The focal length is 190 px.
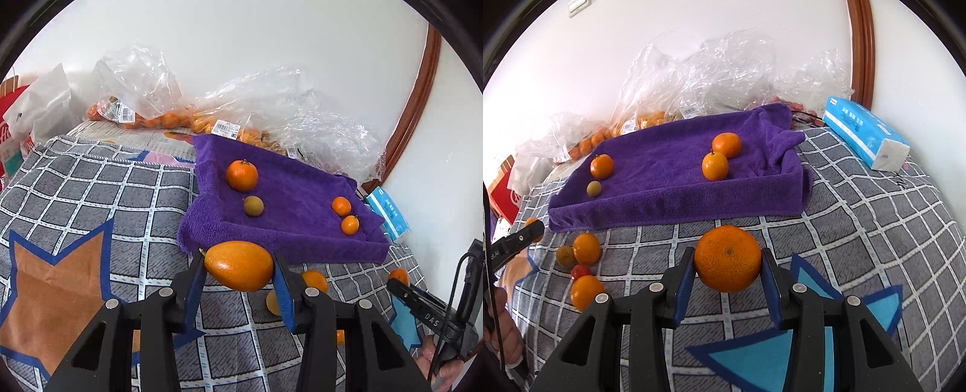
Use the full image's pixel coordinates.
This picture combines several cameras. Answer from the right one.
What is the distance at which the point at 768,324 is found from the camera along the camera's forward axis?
104 mm

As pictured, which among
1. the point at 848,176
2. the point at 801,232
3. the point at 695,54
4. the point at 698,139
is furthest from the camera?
the point at 695,54

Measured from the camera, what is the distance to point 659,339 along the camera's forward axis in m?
0.050

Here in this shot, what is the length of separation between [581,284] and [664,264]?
79mm

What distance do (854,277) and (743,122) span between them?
11.23 inches

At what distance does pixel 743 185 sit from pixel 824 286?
0.107m

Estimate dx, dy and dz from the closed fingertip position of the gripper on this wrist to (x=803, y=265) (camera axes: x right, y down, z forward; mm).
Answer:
(58, 11, 3)

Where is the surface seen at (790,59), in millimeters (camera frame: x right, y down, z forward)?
(164, -385, 357)

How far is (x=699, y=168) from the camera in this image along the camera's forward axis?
0.773 ft

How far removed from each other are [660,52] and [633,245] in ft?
1.244

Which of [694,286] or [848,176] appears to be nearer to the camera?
[694,286]

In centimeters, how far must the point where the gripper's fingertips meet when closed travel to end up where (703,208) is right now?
5.9

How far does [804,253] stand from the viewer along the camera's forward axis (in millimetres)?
140

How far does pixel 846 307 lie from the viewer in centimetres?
5.8

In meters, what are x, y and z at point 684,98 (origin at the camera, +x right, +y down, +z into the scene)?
(-0.088, -0.218, 0.326)

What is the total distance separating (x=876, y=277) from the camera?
4.07 inches

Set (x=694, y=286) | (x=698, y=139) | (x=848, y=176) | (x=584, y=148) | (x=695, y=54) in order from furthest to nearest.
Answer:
(x=584, y=148), (x=695, y=54), (x=698, y=139), (x=848, y=176), (x=694, y=286)

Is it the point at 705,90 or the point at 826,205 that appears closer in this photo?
the point at 826,205

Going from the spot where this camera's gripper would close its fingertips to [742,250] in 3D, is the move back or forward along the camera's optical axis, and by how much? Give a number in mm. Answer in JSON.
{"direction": "back", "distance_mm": 28}

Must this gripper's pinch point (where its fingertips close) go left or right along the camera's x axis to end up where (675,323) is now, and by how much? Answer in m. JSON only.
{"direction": "left", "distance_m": 0.023}

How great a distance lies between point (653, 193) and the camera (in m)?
0.162

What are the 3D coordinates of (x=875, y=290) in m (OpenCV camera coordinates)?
(0.114, 0.065, 0.098)

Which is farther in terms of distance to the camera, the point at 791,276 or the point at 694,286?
the point at 694,286

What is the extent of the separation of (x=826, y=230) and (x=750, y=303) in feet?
0.300

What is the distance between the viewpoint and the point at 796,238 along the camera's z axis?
152 millimetres

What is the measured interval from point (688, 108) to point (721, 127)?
94 mm

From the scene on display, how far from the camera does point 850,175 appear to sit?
0.191 meters
